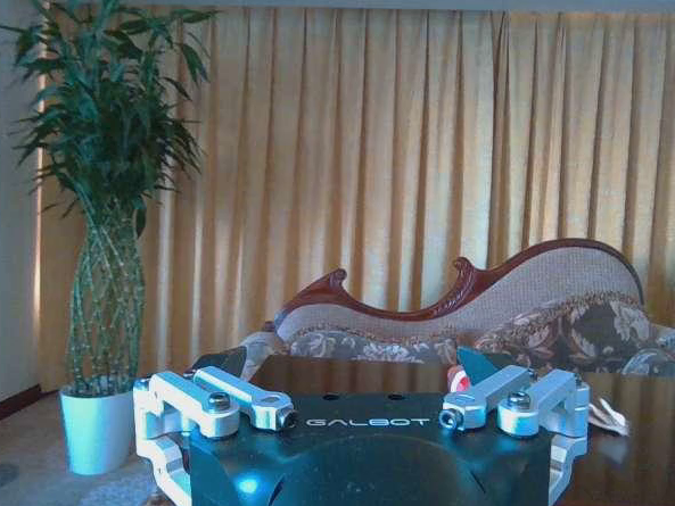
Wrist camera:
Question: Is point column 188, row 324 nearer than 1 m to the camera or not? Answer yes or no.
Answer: No

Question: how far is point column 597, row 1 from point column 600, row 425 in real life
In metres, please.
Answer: 2.52

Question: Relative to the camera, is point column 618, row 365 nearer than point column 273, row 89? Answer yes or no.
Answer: Yes

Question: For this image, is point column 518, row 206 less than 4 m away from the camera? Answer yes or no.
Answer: Yes

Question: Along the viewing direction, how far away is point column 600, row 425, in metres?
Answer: 0.61

